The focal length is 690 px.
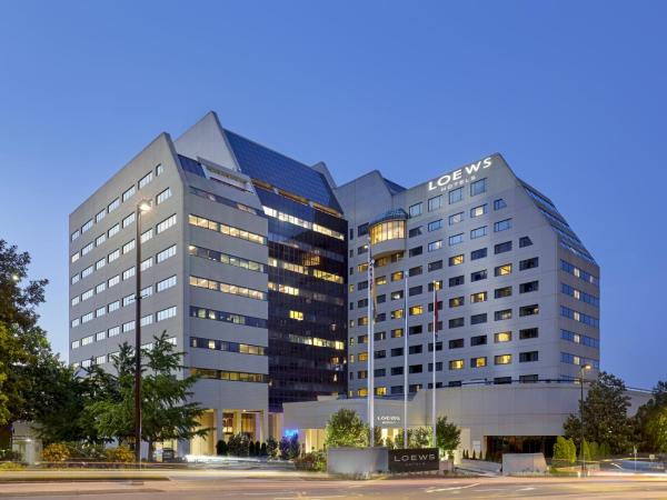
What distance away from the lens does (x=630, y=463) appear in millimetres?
62375

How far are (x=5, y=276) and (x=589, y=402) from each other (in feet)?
201

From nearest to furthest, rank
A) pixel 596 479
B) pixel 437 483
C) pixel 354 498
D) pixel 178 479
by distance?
pixel 354 498
pixel 178 479
pixel 437 483
pixel 596 479

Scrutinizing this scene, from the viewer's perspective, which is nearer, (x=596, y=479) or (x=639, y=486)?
(x=639, y=486)

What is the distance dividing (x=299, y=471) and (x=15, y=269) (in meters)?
21.2

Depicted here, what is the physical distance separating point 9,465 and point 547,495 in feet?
77.7

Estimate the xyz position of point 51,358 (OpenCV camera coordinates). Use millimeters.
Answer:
(-22307, 8580, 54812)

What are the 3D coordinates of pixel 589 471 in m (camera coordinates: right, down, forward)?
(21.12, 18.28, 57.06)

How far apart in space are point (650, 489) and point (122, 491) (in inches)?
1005

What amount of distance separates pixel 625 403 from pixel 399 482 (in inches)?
2023

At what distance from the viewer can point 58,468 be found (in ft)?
105

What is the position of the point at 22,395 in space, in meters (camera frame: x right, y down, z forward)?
(-22.30, 10.41, 49.69)

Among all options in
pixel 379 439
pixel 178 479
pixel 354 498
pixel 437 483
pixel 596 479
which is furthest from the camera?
pixel 379 439

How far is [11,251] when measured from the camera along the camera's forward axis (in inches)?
1670

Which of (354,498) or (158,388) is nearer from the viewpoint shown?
(354,498)

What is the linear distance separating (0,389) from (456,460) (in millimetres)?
45799

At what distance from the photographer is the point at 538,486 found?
1404 inches

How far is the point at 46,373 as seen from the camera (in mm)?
52156

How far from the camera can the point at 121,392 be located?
4519 centimetres

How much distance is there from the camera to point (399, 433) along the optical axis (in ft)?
237

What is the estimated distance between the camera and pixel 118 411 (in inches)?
1715

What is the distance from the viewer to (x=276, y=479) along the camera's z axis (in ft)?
112

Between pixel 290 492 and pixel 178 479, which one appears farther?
pixel 178 479
